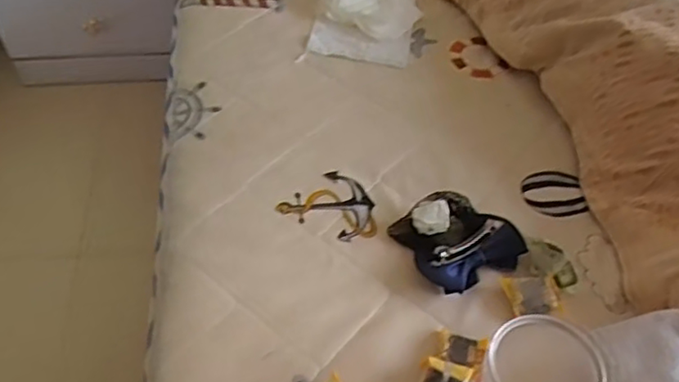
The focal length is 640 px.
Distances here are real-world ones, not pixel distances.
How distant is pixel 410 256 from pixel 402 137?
17.2 cm

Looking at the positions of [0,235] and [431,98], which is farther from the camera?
[0,235]

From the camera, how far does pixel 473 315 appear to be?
2.059ft

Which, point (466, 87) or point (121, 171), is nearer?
point (466, 87)

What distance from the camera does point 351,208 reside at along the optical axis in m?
0.70

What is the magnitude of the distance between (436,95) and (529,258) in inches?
10.60

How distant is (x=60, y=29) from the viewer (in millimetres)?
1274

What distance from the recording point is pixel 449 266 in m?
0.63

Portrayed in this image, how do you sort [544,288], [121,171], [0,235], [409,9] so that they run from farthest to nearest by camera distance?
[121,171], [0,235], [409,9], [544,288]

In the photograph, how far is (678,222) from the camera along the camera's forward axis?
2.029ft

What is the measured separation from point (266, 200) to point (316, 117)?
0.14 metres

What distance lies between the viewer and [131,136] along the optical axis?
4.335 feet

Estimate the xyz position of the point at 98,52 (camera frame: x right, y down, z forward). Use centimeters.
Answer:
(-50.2, -28.8, 131.9)

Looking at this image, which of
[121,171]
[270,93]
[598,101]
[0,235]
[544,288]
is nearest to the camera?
[544,288]

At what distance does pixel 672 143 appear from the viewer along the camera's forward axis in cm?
64.0

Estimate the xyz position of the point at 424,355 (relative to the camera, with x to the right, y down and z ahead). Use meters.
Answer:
(0.080, 0.154, 0.601)

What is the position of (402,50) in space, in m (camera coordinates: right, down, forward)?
(0.087, -0.195, 0.876)

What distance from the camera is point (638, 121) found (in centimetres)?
67.7

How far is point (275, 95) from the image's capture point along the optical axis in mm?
805

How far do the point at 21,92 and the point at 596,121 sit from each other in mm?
1183

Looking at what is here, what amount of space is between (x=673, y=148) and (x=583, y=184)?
106 millimetres

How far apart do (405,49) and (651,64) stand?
1.060 ft
